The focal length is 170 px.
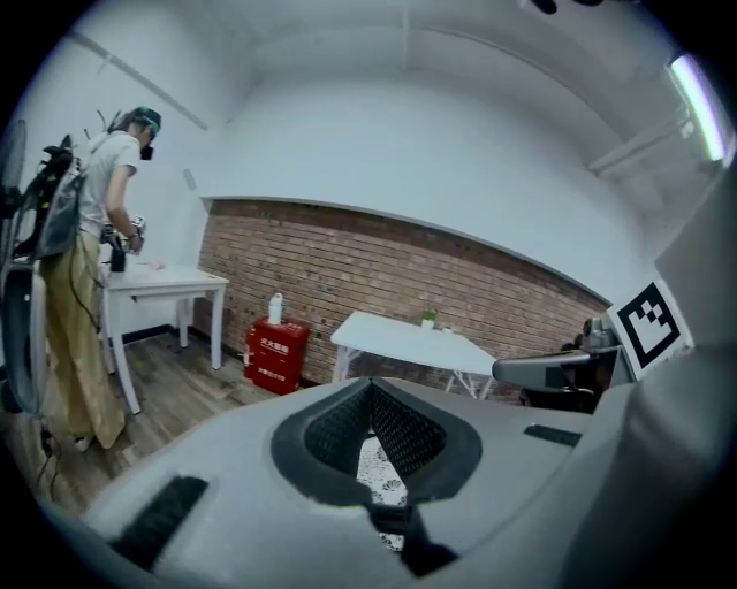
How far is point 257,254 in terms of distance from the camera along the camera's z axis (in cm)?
125.5

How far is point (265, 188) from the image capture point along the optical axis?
43.27 inches

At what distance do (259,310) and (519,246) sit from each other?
78.66 inches

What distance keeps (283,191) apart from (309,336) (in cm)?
108.6

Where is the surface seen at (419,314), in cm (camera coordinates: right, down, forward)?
(35.9, 16.7, 117.9)

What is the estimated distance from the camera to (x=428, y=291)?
45.93 inches

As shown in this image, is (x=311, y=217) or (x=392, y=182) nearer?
(x=392, y=182)

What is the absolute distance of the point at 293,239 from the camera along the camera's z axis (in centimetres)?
122.7

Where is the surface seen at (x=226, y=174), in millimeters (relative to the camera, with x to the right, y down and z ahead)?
(-1265, -1044, 1121)

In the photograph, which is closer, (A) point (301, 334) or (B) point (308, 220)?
(A) point (301, 334)

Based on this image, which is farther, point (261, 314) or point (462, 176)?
point (261, 314)

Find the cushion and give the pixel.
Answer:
(378, 469)

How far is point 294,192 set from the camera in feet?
3.553

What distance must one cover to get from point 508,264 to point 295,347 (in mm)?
1639

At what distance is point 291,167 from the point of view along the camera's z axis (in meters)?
1.074

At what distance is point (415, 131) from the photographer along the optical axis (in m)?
0.978

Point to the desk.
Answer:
(413, 343)

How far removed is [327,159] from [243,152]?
2.849 ft

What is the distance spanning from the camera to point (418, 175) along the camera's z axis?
1.002 m
